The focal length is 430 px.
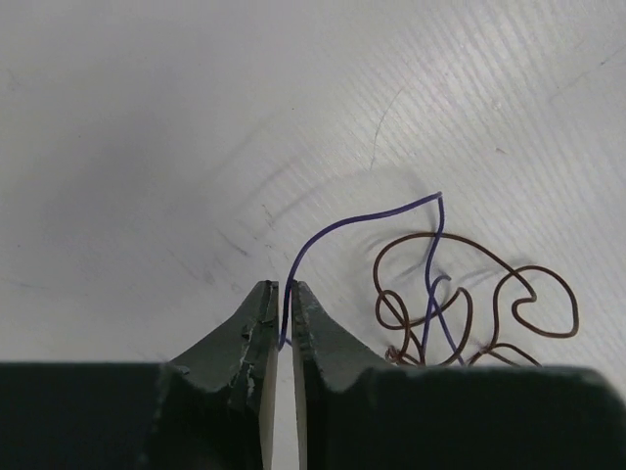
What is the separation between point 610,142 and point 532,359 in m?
0.103

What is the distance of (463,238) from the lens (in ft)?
0.613

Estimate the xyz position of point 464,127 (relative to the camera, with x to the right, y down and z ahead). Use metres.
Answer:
(0.060, -0.043, 0.173)

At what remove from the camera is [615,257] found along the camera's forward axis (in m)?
0.190

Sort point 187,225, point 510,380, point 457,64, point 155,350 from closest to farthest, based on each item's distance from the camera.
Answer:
point 510,380, point 457,64, point 187,225, point 155,350

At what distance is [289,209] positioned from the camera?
7.20 inches

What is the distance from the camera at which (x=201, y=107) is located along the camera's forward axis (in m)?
0.169

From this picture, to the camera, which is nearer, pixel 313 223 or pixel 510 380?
pixel 510 380

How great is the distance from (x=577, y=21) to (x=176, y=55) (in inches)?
5.93

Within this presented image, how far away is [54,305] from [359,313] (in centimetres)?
14.7

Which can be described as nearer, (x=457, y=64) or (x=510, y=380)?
(x=510, y=380)

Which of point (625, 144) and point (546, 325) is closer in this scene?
point (625, 144)

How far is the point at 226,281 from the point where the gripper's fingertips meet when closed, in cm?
5.4

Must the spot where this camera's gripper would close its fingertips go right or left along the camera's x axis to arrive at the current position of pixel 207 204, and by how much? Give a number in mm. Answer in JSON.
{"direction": "left", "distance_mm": 36}

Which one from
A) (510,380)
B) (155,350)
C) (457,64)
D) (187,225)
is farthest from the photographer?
(155,350)

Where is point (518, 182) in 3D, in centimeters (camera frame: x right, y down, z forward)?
(8.5, -2.2, 18.0)

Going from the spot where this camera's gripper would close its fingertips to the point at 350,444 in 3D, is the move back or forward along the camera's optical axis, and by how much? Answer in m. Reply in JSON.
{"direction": "back", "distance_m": 0.116}

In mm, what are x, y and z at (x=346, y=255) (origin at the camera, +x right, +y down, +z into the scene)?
(15, 9, 190)

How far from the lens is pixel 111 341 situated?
8.05 inches

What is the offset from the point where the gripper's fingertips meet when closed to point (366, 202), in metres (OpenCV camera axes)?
(0.032, -0.034, 0.033)

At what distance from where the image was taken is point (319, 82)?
0.167m

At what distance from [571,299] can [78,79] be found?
23.3 cm

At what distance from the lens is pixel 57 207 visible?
0.598ft

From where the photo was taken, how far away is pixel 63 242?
188 mm

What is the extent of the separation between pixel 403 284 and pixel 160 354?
0.404ft

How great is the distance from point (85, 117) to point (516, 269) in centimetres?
19.6

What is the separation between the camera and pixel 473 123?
0.172 m
